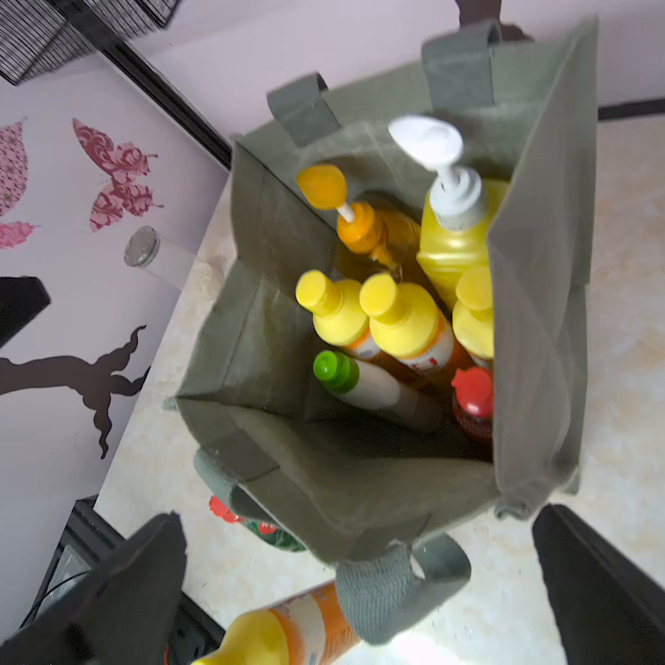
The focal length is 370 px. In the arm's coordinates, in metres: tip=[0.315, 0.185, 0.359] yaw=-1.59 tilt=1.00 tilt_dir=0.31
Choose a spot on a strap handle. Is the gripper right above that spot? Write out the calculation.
Strap handle: at (387, 599)
Going straight down, the gripper lands at: (445, 526)
Error right in the image: about -0.021 m
Error up in the image: about -0.022 m
Image right, in the arm's axes = (cos(yaw), sin(yaw)) = (cos(-1.59), sin(-1.59)) = (-0.019, -1.000)
Image up, in the arm's axes = (-sin(yaw), cos(yaw)) = (1.000, -0.019)
Move = error right * image right + error up * image up = -0.021 * (-0.019, -1.000) + (-0.022) * (1.000, -0.019) = (-0.022, 0.021) m
Target = tip + move = (0.315, 0.185) + (-0.022, 0.021) = (0.293, 0.206) m
Length of the move = sqrt((-0.022)^2 + 0.021^2) = 0.030 m
Lined up (within 0.02 m)? 0.030 >= 0.02, so no
